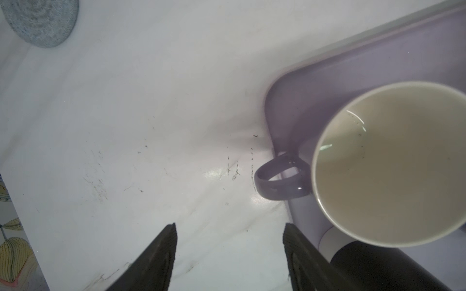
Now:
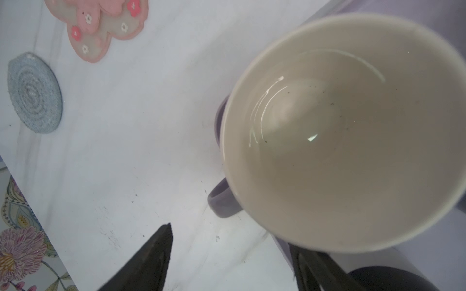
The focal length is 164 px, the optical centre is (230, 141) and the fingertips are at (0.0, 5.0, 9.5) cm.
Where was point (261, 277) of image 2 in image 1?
[259, 246]
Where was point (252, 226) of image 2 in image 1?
[265, 199]
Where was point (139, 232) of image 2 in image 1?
[137, 187]
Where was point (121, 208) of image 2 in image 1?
[121, 157]
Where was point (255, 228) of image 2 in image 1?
[268, 201]
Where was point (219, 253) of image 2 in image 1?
[223, 219]
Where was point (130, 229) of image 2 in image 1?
[126, 182]
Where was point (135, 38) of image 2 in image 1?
out of view
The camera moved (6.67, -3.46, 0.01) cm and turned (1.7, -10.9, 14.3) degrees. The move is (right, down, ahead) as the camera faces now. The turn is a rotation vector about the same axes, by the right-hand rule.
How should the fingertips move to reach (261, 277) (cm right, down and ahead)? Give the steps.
Match in image 1: (259, 246)
Lens distortion: small
Corrected for the turn = (259, 246) rotated by (-1.7, 10.9, -14.3) degrees = (322, 245)
Parallax in x = 322 - 261 = 61 px
Pixels from centre = 322 - 230 = 92 px
Depth = (focal length * move right - pixels from centre * move ahead) / parallax = (164 * 6.67 - 92 * 0.01) / 61 = (1093.88 - 0.92) / 61 = 1092.96 / 61 = 17.9 cm
Right of the camera: about 3.3 cm
Down from the camera: about 13.9 cm
From the fingertips = (right, down, depth) - fingertips = (3.3, 13.9, 17.9) - (0.0, 5.0, 9.5) = (3.3, 8.9, 8.4) cm
Between the fingers? no
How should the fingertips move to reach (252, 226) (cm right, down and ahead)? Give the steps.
Match in image 1: (265, 199)
Lens distortion: small
Corrected for the turn = (265, 199) rotated by (-1.7, 10.9, -14.3) degrees = (315, 193)
Parallax in x = 315 - 252 = 63 px
Pixels from centre = 315 - 230 = 85 px
Depth = (focal length * move right - pixels from centre * move ahead) / parallax = (164 * 6.67 - 85 * 0.01) / 63 = (1093.88 - 0.85) / 63 = 1093.03 / 63 = 17.3 cm
Right of the camera: about 2.3 cm
Down from the camera: about 8.4 cm
From the fingertips = (right, down, depth) - fingertips = (2.3, 8.4, 17.3) - (0.0, 5.0, 9.5) = (2.3, 3.4, 7.8) cm
Between the fingers? no
